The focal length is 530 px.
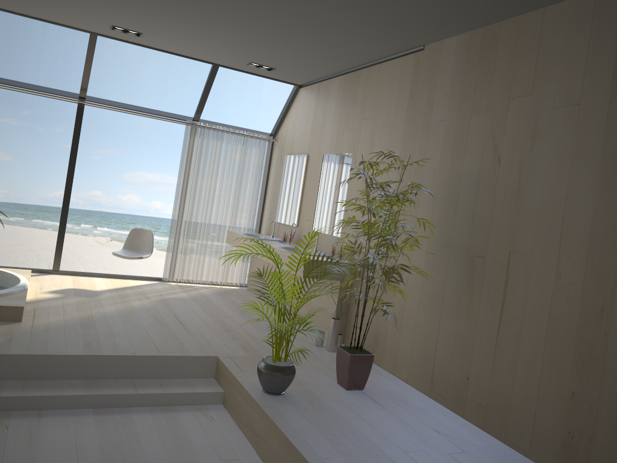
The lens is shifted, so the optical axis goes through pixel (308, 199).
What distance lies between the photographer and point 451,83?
4.18 metres

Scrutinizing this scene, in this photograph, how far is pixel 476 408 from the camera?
138 inches

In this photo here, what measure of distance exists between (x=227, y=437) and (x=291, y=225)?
3361mm

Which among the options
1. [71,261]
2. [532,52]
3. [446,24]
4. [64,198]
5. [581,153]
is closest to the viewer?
[581,153]

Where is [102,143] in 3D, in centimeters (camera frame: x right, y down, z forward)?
(-619, -167, 1605)

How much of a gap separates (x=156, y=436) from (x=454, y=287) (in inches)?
87.1

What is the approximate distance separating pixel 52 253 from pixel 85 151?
3157mm

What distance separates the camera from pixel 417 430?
10.7ft

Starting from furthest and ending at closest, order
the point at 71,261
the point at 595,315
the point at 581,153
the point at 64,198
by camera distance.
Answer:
the point at 71,261 → the point at 64,198 → the point at 581,153 → the point at 595,315

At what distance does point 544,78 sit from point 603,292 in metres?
1.37

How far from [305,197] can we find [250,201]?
1229 mm

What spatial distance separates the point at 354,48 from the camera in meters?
4.93

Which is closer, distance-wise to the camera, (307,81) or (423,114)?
(423,114)

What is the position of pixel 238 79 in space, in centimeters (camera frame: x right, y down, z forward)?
(-223, -383, 1711)

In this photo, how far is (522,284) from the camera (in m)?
3.31

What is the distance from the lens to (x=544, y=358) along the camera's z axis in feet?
10.2

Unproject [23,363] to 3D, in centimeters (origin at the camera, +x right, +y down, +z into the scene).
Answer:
(-190, 109, 355)

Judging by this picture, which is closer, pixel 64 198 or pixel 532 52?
pixel 532 52

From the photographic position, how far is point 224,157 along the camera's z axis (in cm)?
703

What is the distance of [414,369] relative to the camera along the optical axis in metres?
4.10

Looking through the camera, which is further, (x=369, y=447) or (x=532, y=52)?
(x=532, y=52)

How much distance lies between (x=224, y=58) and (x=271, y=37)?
1.21 meters

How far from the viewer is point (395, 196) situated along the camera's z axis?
149 inches
